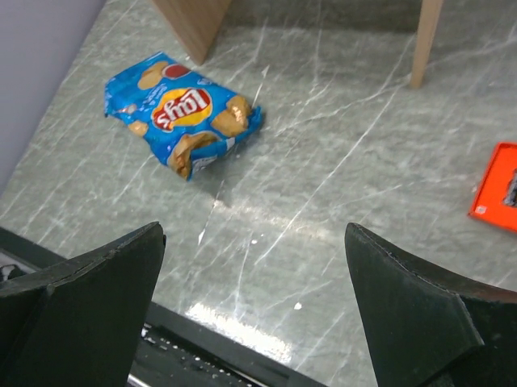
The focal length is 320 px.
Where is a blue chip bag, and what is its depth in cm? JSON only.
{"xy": [189, 117], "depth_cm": 49.3}
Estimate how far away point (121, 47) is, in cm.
70.0
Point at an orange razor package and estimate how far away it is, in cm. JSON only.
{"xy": [494, 205], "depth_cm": 36.2}
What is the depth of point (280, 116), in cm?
51.0
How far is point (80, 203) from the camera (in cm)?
59.1
